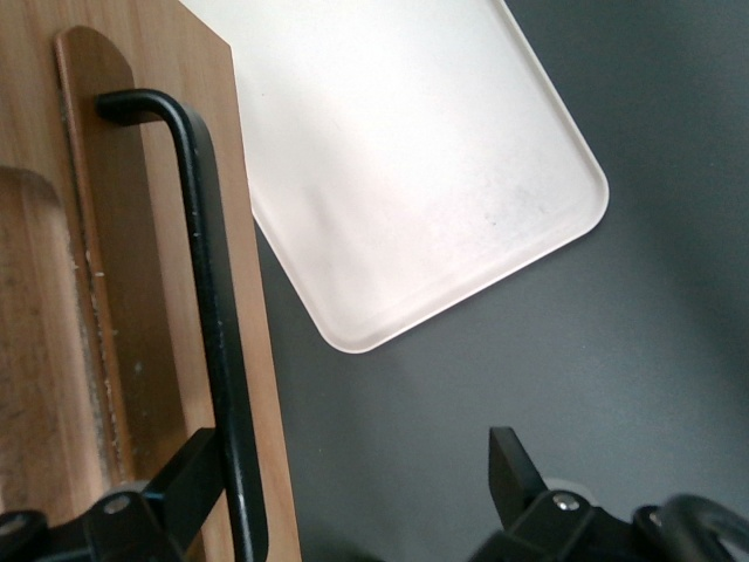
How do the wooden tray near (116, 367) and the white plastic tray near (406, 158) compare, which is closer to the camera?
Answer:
wooden tray
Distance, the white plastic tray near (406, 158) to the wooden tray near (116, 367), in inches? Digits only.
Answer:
12.3
